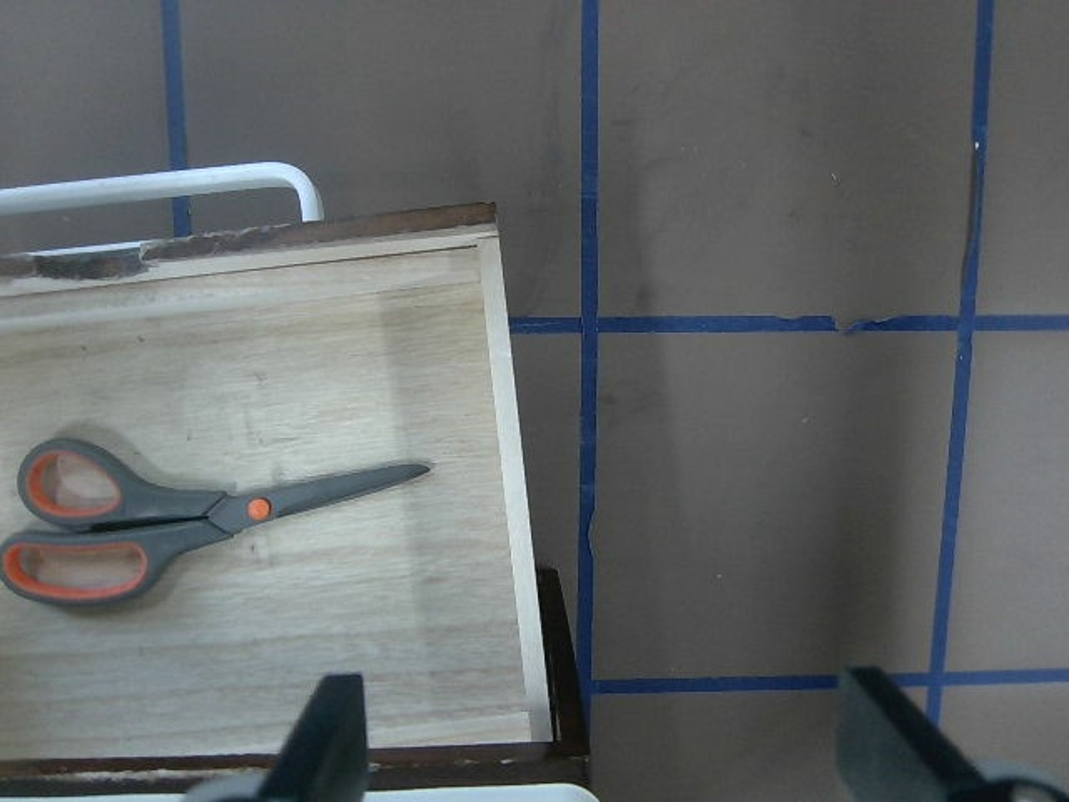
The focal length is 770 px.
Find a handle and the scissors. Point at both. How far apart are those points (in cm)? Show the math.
Handle: pixel (54, 568), depth ≈ 36.4 cm
Scissors: pixel (127, 525), depth ≈ 36.1 cm
Gap in the image plane ≈ 4.3 cm
Depth gap = 36.4 - 36.1 = 0.3 cm
Distance = sqrt(gap in the image plane^2 + depth gap^2) = sqrt(4.3^2 + 0.3^2) = 4.3 cm
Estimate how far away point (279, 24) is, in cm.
45.0
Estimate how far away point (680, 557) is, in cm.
50.4
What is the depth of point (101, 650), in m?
0.368
